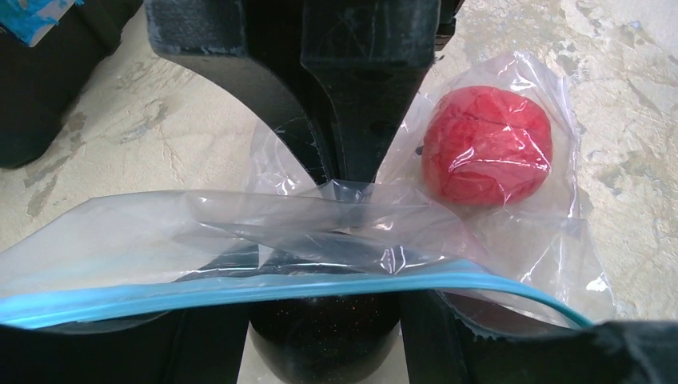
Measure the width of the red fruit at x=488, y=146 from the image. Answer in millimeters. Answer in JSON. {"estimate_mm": 64}
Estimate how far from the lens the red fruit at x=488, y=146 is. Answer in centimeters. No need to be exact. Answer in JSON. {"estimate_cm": 17}
